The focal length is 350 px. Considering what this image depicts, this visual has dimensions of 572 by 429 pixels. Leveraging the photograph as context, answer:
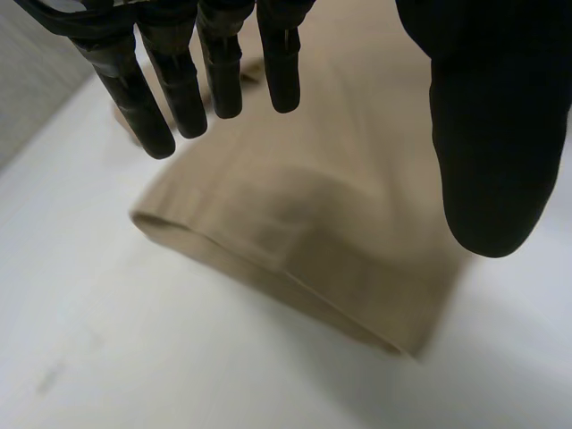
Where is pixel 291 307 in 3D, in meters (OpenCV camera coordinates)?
(0.003, 0.059, 0.230)

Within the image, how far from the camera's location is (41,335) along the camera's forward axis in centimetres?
30.3

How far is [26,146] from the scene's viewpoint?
2.256 feet

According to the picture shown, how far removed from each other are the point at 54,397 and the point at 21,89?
2.114 ft

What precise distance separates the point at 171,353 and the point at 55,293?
16.8 cm

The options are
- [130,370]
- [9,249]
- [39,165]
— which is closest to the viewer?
[130,370]

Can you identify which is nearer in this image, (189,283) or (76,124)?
(189,283)

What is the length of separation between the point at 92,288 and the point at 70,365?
0.066 metres

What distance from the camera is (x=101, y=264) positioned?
1.049ft

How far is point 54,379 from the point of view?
0.267m

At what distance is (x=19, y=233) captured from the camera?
44.3 centimetres

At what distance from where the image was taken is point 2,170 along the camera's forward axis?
672 mm

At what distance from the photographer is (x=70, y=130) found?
0.626 m

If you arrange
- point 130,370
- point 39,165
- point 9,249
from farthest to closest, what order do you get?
point 39,165, point 9,249, point 130,370

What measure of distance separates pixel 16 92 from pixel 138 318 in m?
0.639

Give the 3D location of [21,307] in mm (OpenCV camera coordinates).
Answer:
(-262, 89, 343)

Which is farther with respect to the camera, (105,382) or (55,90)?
(55,90)

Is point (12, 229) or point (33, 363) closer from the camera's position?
point (33, 363)

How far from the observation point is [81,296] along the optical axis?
0.308m

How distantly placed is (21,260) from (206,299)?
0.933 ft

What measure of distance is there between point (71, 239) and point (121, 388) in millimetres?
201

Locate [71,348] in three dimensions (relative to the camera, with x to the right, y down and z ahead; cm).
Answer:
(-17.3, 10.5, 27.8)

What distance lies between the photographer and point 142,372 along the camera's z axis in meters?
0.235
